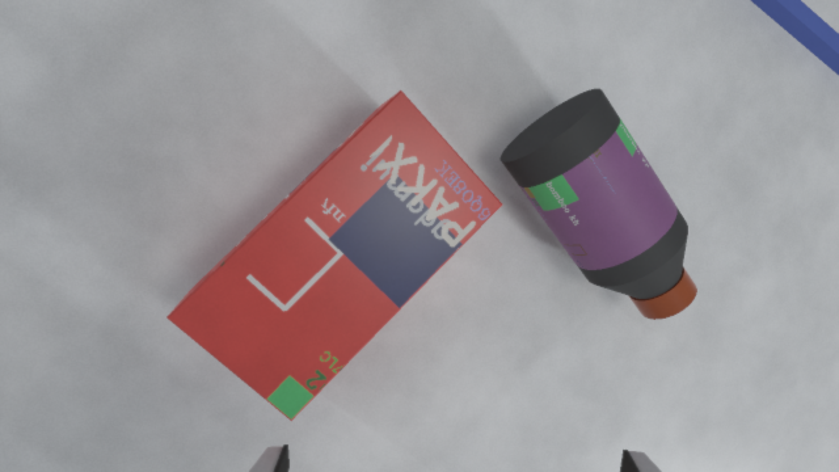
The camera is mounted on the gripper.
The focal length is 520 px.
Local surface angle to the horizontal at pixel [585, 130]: 1 degree
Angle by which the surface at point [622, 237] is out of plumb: 62 degrees
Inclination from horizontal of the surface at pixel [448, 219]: 0 degrees
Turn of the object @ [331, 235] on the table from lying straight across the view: 44 degrees
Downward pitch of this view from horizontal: 75 degrees
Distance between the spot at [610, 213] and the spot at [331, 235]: 4.7 inches
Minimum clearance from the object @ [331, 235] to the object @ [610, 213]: 0.8 inches
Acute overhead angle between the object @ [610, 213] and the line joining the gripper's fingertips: 50 degrees
